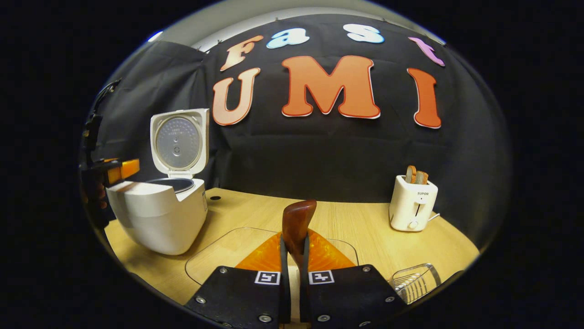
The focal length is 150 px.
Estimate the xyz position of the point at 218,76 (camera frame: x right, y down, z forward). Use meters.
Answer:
(-0.445, -0.625, 0.622)

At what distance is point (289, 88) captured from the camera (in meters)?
0.53

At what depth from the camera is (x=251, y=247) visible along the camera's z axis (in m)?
0.34

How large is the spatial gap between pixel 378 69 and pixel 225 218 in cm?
92.2

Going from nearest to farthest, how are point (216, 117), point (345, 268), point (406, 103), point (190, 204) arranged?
point (345, 268)
point (190, 204)
point (406, 103)
point (216, 117)

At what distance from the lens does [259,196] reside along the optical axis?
2.385 feet

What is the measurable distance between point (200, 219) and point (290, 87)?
0.65 meters

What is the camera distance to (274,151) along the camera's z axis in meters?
0.63

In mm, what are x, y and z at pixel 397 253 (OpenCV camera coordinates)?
(281, 260, 249)

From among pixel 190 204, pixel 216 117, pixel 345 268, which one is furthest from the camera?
pixel 216 117

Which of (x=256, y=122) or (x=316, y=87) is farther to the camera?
(x=256, y=122)

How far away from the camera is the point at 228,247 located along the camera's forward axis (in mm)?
324

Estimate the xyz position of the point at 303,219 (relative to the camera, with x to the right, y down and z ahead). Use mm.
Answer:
(8, 44, 106)

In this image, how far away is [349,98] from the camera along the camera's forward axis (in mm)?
473

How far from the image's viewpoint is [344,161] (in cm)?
56.0

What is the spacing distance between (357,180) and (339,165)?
0.11 m

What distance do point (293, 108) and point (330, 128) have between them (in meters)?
0.18

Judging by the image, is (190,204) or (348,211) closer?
(190,204)

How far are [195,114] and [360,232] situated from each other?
26.09 inches

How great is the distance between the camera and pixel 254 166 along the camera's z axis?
0.69m

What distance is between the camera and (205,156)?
0.42m

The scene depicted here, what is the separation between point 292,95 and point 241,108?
25.8 cm

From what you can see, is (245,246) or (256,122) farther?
(256,122)
